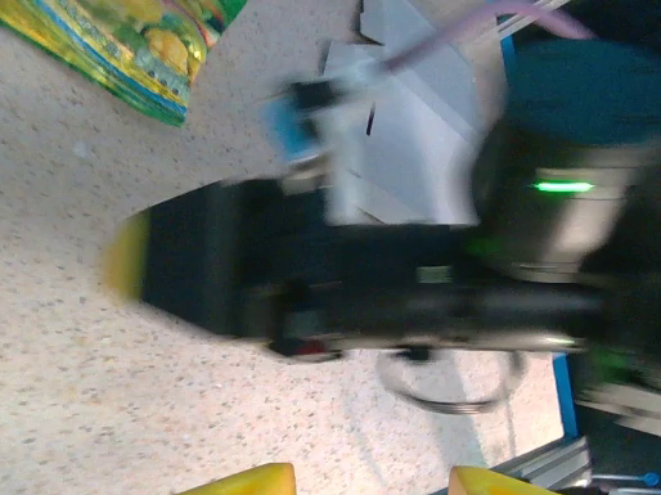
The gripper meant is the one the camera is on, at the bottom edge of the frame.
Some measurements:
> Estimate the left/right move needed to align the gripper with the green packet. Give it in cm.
14.7 cm left
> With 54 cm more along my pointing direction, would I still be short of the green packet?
no
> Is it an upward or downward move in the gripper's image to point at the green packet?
up
